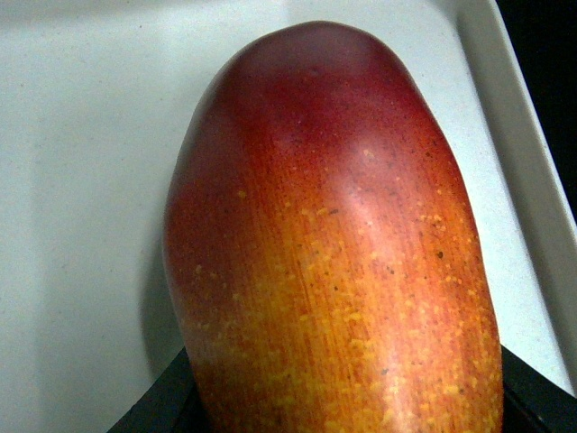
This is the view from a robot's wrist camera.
Q1. how far away is the smooth oval dark red mango located at (328, 244) from the camera in this shot
Tell me briefly.
A1. It's roughly 5.6 cm from the lens.

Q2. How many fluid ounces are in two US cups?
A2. 16 fluid ounces

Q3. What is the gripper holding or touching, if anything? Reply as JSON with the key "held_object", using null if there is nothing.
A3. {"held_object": "smooth oval red and orange fruit, like a mango"}

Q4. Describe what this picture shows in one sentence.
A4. A smooth, oval, mango-like fruit that fades from dark red to speckled orange is seen close up above a white tray-like surface, with dark gripper parts at the bottom edge.

